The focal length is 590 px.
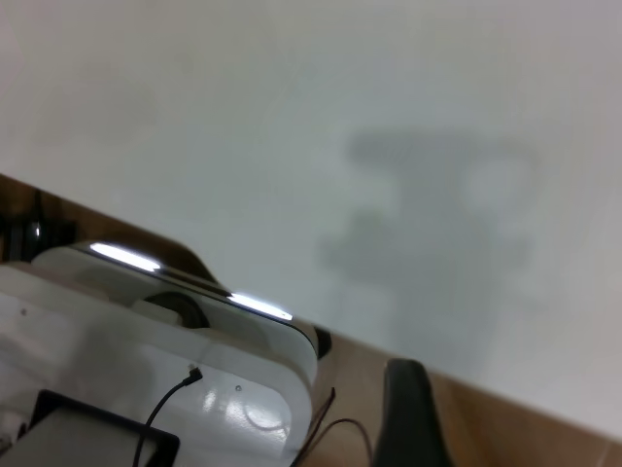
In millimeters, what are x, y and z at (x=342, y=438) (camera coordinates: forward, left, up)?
(1372, -85, -461)

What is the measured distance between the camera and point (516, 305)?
49.3 centimetres

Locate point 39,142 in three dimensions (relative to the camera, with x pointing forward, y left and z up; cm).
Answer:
(49.6, 22.1, 8.0)

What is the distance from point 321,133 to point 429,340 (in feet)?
0.640

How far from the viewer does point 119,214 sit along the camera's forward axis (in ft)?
1.639

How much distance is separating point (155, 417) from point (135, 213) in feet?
1.304

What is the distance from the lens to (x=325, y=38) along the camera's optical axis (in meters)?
0.473

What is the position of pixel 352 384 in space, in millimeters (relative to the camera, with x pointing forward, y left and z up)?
(1346, -106, -333)

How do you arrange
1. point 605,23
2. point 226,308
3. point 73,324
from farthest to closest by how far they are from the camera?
point 226,308 > point 73,324 > point 605,23

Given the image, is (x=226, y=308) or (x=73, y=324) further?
(x=226, y=308)

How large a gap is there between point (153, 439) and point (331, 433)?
0.656 metres

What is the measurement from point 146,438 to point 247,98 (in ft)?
1.692

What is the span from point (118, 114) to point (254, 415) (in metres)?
0.464

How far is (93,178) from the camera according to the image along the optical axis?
19.57 inches

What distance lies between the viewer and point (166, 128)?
0.489 m

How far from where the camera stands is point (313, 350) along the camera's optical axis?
3.337 ft

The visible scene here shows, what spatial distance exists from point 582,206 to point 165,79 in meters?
0.353

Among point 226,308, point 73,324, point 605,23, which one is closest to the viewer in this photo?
point 605,23

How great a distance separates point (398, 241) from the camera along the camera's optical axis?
491mm

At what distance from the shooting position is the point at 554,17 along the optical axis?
46.3 centimetres

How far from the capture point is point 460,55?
0.470 m

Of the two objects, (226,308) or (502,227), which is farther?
(226,308)

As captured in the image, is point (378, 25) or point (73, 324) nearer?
point (378, 25)
